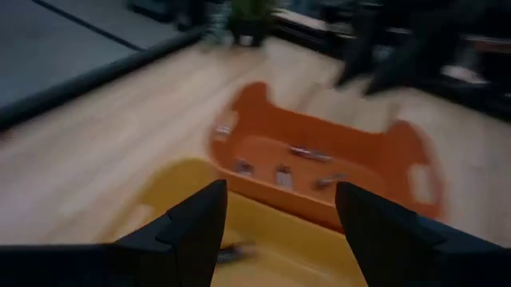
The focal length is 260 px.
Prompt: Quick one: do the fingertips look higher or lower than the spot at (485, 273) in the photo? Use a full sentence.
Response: In the photo, the fingertips appear higher than the spot at (485, 273).

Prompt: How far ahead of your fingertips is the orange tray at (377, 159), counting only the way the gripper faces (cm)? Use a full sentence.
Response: The along-axis distance from the fingertips to the orange tray at (377, 159) works out to 18.9 cm.

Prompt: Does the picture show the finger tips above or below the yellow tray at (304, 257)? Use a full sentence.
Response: In the picture, the finger tips are above the yellow tray at (304, 257).

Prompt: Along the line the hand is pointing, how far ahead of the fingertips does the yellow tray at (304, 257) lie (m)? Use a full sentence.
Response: For the fingertips to be even with the yellow tray at (304, 257), the arm must advance 0.088 m.

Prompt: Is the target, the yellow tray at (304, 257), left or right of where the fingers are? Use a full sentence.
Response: The yellow tray at (304, 257) is positioned to the gripper's right.

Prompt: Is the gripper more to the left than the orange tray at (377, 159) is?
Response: Yes

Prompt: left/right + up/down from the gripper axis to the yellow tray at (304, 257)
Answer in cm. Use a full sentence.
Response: To line the gripper up with the yellow tray at (304, 257) in its own frame, it should move 3.2 cm right and 12.0 cm down.

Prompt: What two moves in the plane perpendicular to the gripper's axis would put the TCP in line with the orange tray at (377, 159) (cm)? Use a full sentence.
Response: In the gripper's frame, pointing the fingers straight at the orange tray at (377, 159) calls for a shift of 13.3 cm right and 6.5 cm down.

